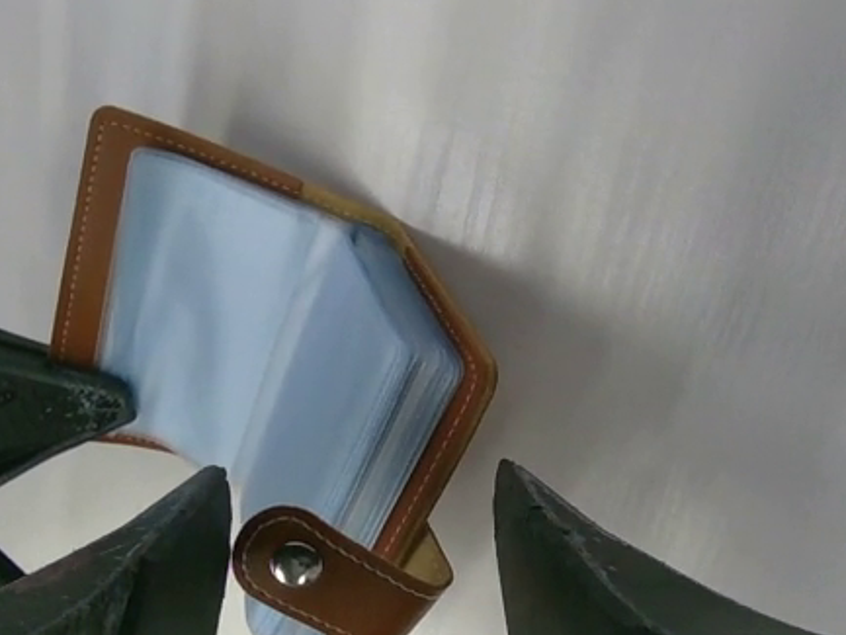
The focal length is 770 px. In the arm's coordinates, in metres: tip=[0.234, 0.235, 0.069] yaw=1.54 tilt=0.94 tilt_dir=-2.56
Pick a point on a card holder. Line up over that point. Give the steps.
Card holder: pixel (376, 591)
Where the gripper would land: (407, 466)
Error right in the picture ≈ 0.006 m, after correcting for the viewing angle (in raw pixels, the point is left of the landing spot)
Error up in the picture ≈ -0.020 m
Picture right, in the arm's axes = (cos(yaw), sin(yaw)) = (cos(1.54), sin(1.54)) = (0.031, 1.000)
Picture up, in the arm's axes = (-sin(yaw), cos(yaw)) = (-1.000, 0.031)
Move = error right * picture right + error up * picture up = 0.006 * (0.031, 1.000) + (-0.020) * (-1.000, 0.031) = (0.020, 0.005) m
Target = tip + move = (0.234, 0.235) + (0.020, 0.005) = (0.254, 0.240) m
Length of the move = sqrt(0.020^2 + 0.005^2) = 0.021 m
Lined up before moving (within 0.02 m)? 0.021 >= 0.02, so no
